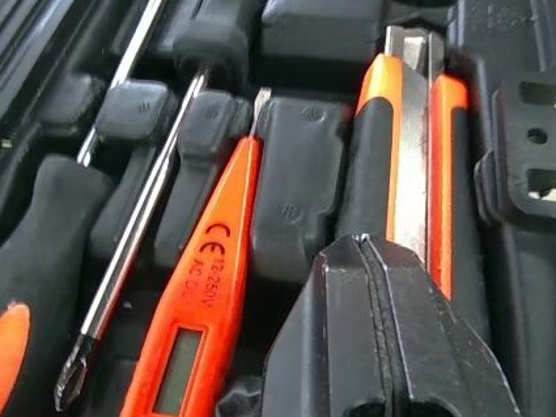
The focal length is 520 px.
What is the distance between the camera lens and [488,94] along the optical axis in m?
0.127

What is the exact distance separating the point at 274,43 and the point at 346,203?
0.192 ft

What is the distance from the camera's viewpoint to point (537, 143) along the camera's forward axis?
0.377 ft

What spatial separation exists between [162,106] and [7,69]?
0.143ft

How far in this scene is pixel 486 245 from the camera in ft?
0.363

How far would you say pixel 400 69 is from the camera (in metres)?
0.136

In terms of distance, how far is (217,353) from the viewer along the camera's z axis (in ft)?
0.337

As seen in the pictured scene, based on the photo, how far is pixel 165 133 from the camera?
0.444 feet

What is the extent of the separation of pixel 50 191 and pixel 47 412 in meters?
0.049

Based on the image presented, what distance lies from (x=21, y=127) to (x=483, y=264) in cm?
11.9

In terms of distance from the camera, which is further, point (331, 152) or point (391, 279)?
point (331, 152)

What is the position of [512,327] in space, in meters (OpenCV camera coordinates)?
(0.046, 0.024, 0.098)

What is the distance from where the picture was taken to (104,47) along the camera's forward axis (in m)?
0.160

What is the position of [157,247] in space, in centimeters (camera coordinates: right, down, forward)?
(-2.7, 0.9, 12.0)

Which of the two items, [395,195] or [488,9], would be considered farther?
[488,9]

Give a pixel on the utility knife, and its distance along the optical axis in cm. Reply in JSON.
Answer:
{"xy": [410, 167], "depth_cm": 12.1}

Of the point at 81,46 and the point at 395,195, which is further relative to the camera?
the point at 81,46

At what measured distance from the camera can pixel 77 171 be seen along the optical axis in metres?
0.127
